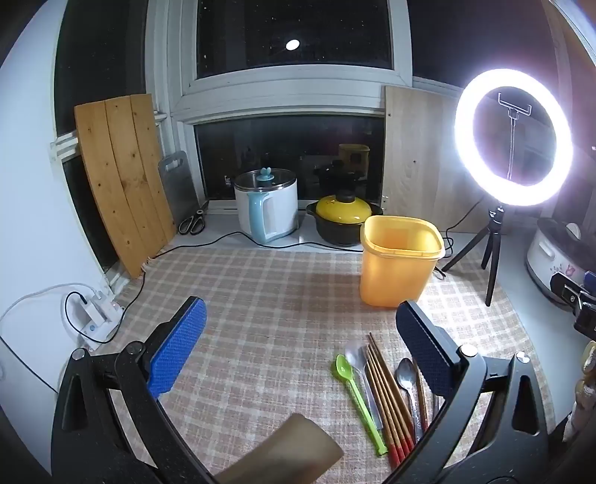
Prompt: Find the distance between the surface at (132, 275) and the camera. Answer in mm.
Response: Roughly 456 millimeters from the viewpoint.

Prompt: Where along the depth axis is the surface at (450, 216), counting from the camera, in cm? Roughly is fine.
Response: Approximately 59 centimeters.

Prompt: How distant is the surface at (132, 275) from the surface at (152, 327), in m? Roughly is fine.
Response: Straight line: 0.18 meters.

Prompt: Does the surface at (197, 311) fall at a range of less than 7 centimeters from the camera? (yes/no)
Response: No.

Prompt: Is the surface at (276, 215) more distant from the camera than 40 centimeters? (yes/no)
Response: Yes.

